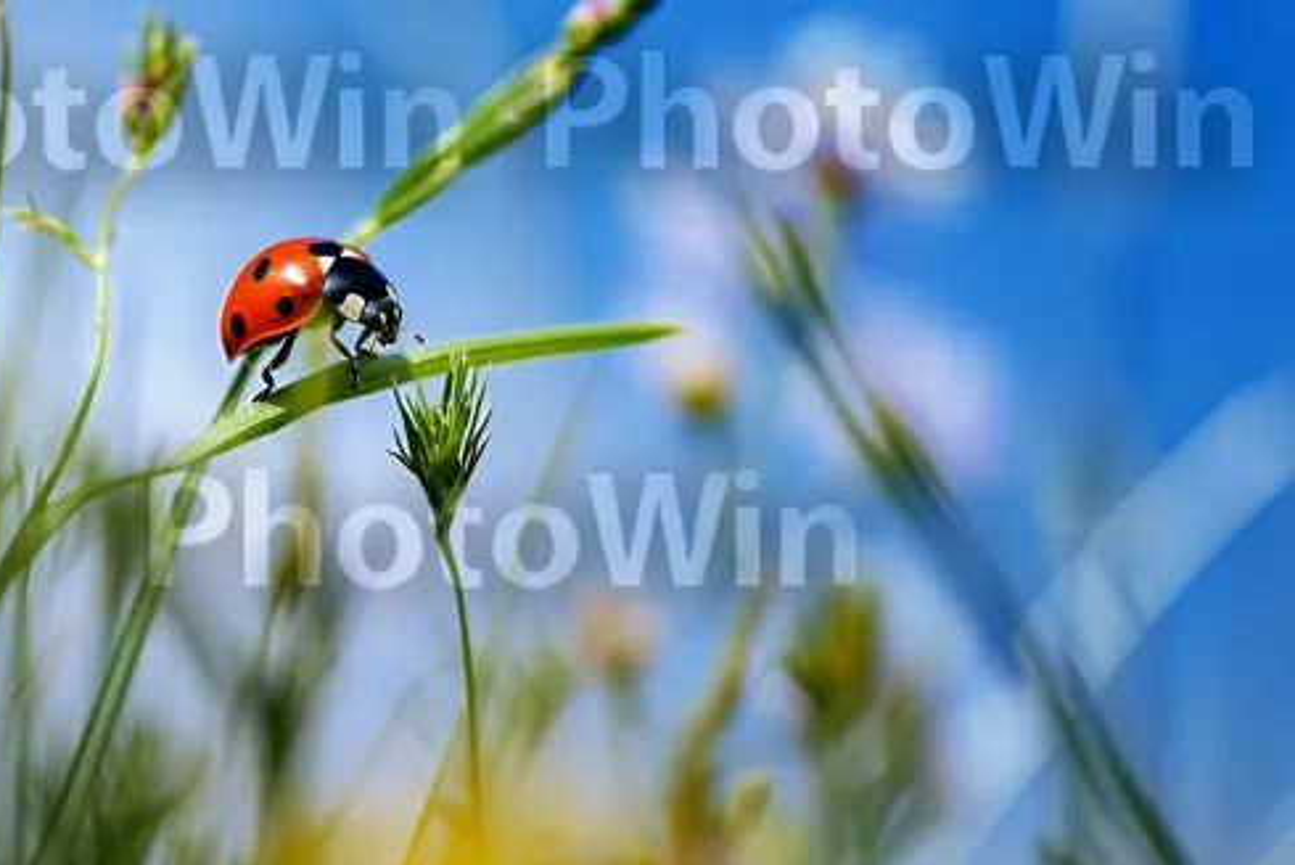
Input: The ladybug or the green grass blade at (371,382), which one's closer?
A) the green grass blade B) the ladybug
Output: A
